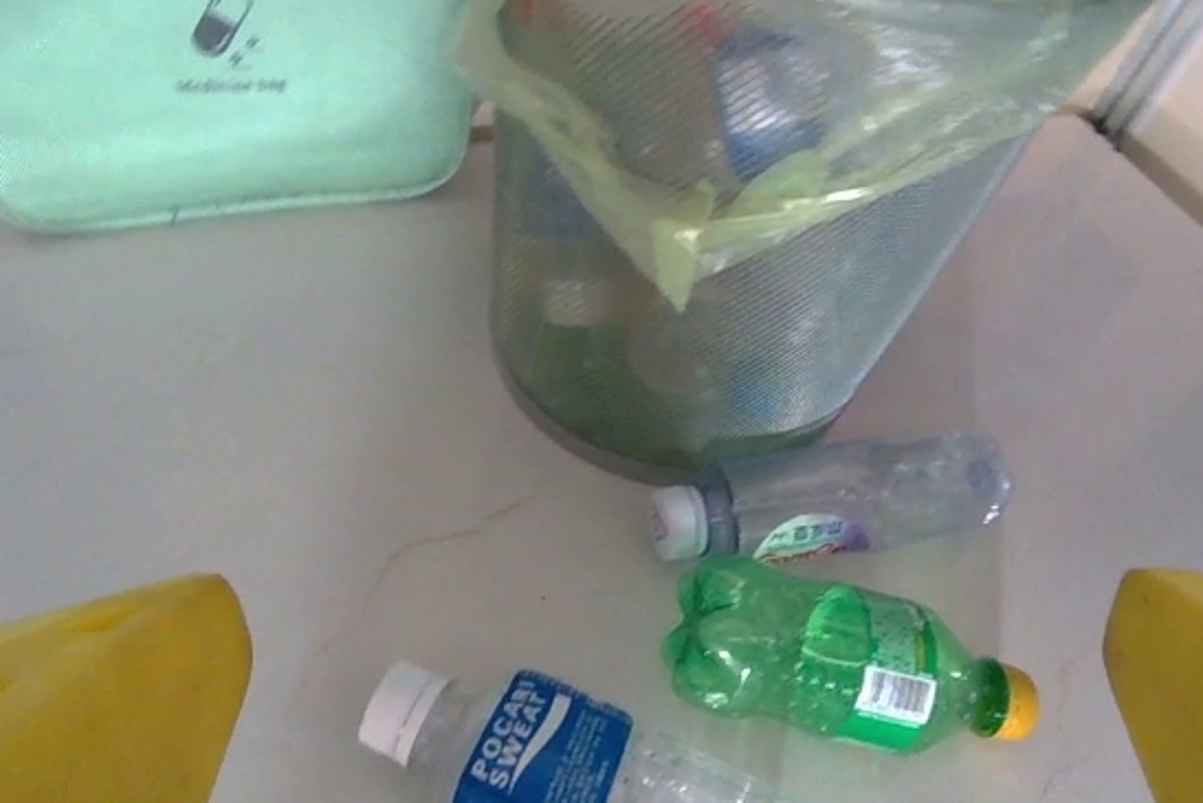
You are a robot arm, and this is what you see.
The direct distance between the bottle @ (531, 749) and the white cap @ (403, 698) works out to 5.2 cm.
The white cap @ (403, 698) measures 2.1 cm across.
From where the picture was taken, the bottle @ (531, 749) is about 28.3 cm away.
